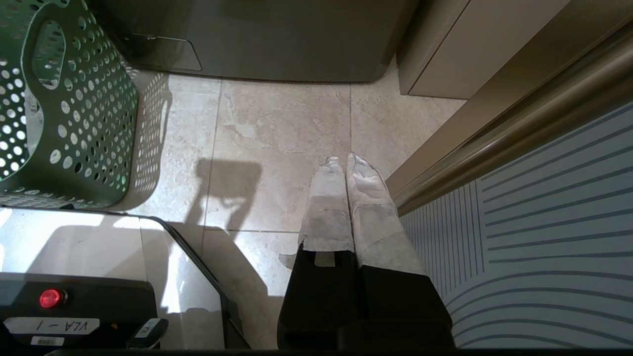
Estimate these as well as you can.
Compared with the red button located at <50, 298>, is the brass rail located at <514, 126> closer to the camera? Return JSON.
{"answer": true}
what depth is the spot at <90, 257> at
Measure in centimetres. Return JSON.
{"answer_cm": 45.2}
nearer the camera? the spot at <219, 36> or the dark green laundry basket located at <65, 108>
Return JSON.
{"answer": "dark green laundry basket located at <65, 108>"}
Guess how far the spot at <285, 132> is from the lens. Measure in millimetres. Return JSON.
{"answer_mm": 802}
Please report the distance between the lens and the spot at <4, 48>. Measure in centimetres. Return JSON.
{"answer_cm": 65.0}
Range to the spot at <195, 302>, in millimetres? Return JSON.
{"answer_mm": 453}
